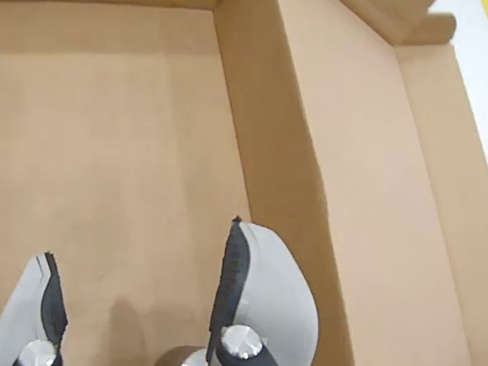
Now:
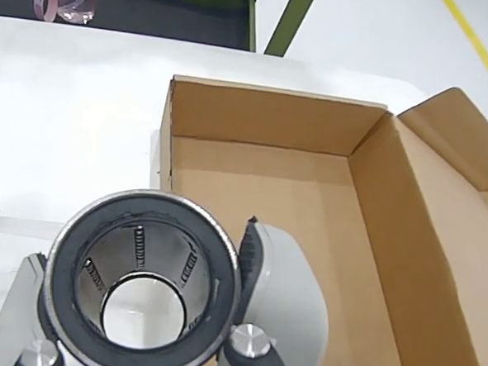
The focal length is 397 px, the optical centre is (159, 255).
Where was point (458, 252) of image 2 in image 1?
[342, 149]
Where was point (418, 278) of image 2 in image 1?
[287, 190]
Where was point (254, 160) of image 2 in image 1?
[69, 28]
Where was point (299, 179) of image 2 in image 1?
[138, 52]
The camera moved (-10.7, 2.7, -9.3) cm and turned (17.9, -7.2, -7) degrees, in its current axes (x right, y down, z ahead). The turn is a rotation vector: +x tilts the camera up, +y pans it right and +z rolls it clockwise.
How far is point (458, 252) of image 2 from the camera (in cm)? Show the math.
Same point in image 1: (342, 149)
Lens distortion: too large to triangulate
Estimated depth ≈ 31.4 cm
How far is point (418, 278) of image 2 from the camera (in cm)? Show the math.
Same point in image 1: (287, 190)
Lens distortion: too large to triangulate
Estimated depth ≈ 31.6 cm
